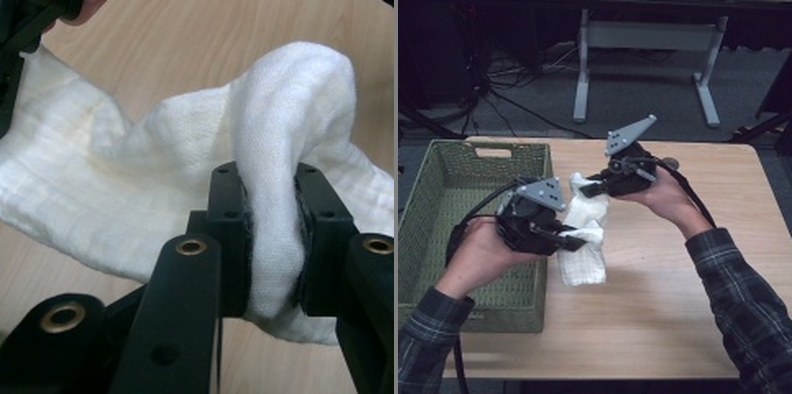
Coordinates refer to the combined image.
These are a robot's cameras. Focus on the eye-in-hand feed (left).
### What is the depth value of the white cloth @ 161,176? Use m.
0.138

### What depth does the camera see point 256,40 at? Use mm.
414

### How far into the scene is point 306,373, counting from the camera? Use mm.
257

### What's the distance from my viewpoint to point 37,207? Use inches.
5.8

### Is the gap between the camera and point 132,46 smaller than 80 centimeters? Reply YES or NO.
YES.

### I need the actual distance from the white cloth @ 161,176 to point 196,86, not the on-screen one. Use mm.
273

